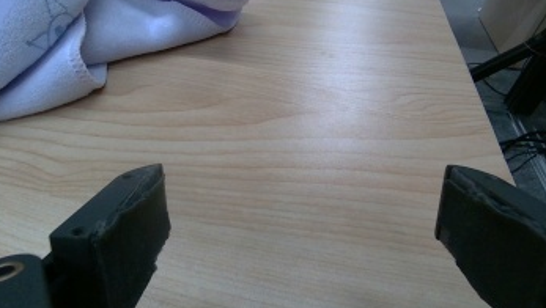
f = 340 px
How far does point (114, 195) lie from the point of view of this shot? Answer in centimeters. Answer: 7.6 cm
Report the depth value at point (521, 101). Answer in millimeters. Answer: 1262 mm
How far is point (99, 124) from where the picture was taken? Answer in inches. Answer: 6.9 in
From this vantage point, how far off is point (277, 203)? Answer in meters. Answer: 0.145 m
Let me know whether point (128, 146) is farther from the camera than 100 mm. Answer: yes
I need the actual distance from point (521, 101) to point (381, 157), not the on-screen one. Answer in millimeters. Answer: 1413 mm
